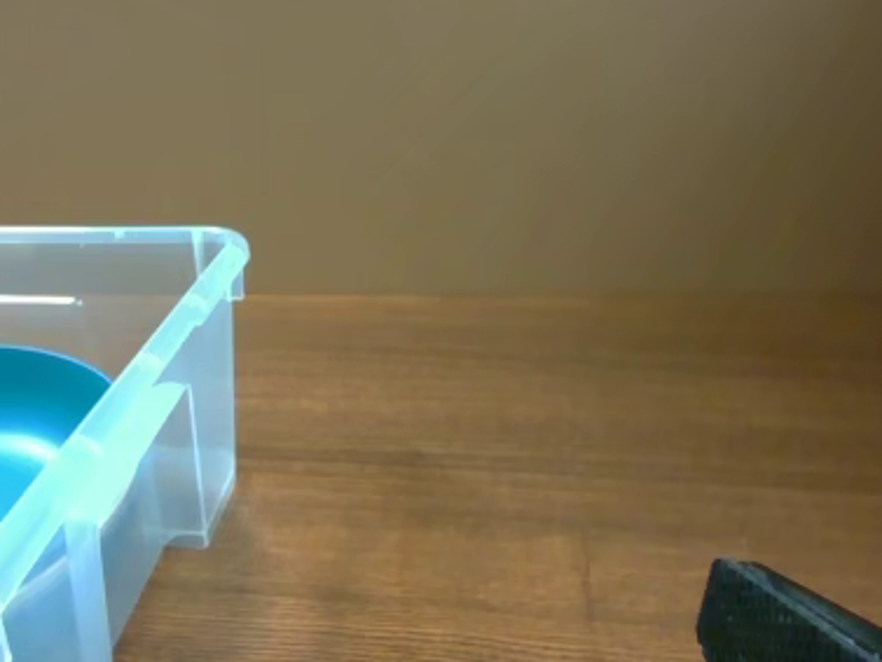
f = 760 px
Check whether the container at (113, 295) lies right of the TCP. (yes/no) no
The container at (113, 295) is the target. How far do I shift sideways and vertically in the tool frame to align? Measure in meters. left 0.131 m, then down 0.086 m
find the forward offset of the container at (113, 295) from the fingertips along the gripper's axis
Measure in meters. 0.297 m
